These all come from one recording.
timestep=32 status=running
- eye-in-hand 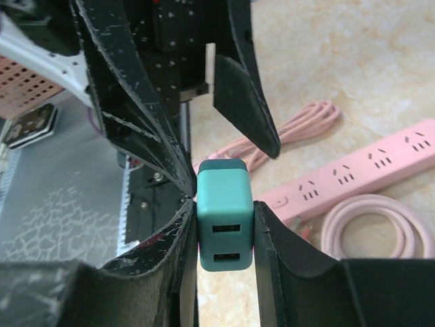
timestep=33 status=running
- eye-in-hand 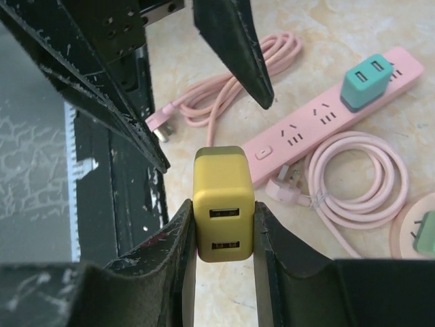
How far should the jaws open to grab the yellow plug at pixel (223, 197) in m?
0.025 meters
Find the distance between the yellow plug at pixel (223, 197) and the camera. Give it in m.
0.118 meters
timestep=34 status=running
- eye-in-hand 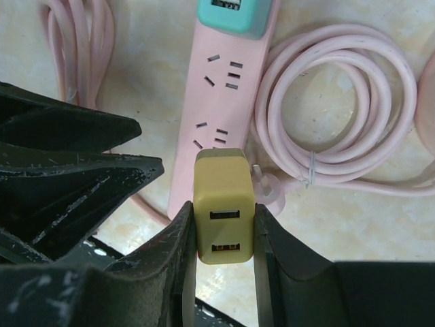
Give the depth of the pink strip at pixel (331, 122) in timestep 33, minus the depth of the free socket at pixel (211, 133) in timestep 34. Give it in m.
0.121 meters
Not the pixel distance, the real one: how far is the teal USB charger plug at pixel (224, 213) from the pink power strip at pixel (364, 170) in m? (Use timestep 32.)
0.240 meters
